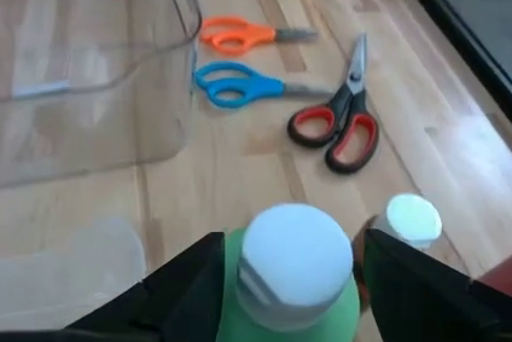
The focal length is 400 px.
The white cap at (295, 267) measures 26 millimeters across.
